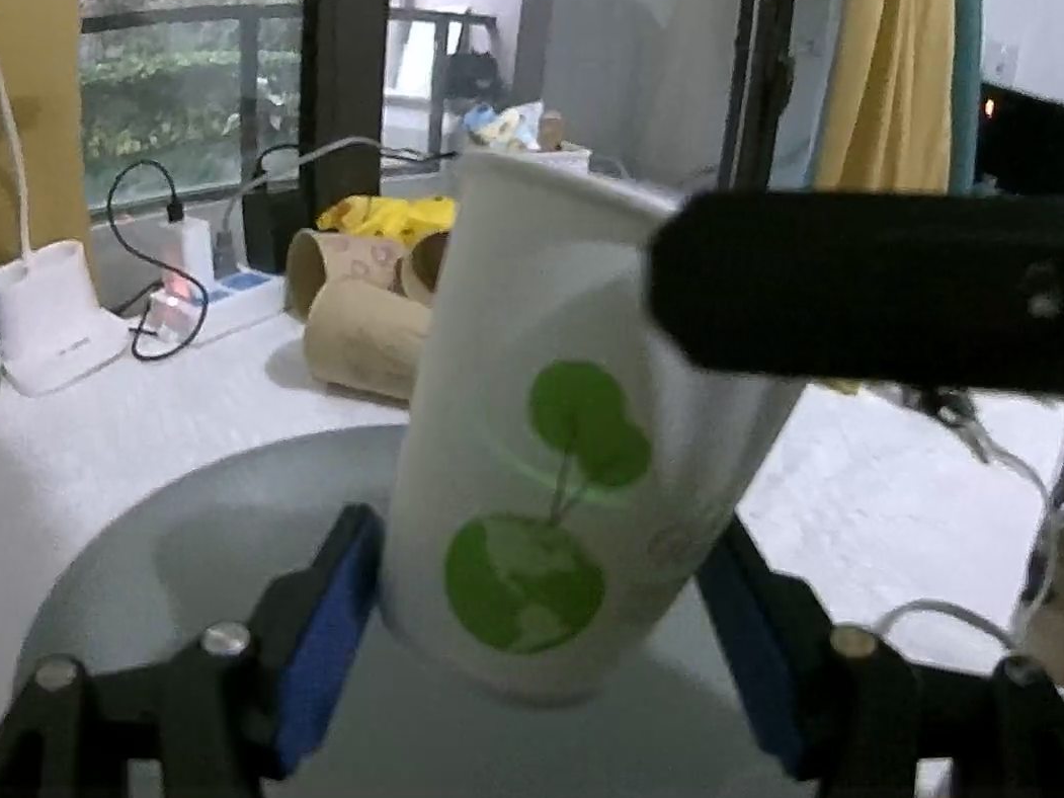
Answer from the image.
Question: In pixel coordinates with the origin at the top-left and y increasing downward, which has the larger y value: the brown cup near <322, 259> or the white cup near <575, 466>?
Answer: the white cup

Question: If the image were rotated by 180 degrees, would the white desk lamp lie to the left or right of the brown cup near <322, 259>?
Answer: right

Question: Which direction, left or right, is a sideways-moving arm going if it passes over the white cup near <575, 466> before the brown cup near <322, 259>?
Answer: left

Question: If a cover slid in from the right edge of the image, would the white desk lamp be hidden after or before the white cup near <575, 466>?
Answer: after

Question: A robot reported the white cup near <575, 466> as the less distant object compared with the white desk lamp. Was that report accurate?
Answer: yes

